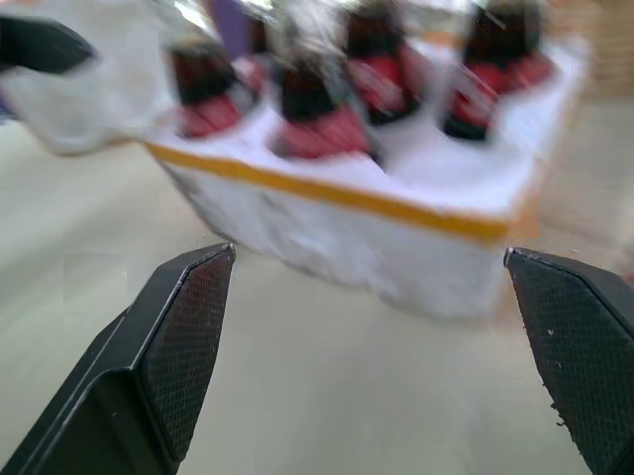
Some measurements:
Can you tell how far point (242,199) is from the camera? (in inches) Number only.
10.0
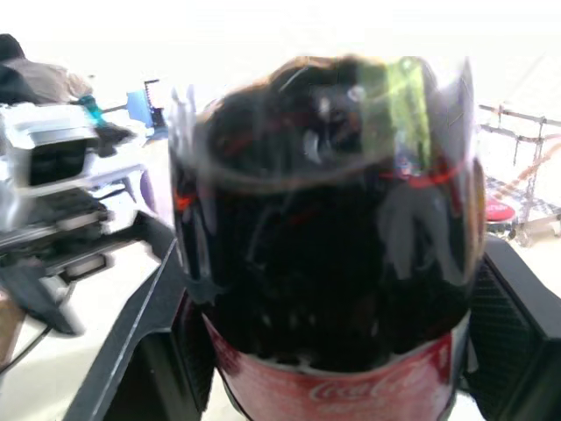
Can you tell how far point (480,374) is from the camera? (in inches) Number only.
2.6
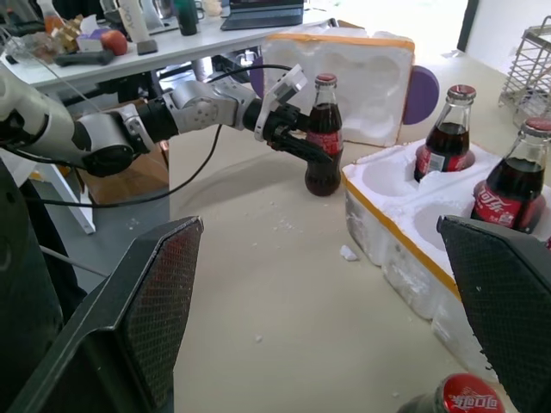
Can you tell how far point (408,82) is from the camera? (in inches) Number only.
20.6
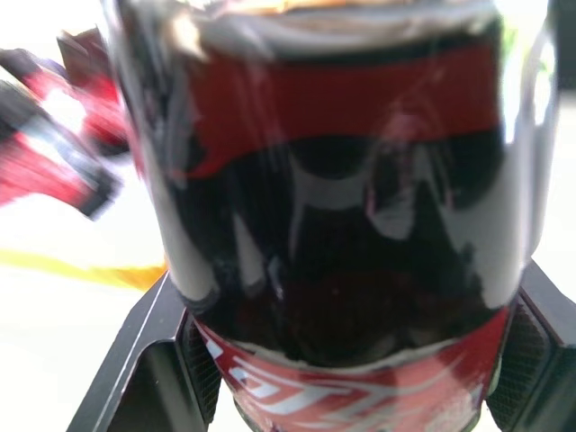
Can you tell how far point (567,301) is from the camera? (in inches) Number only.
2.4
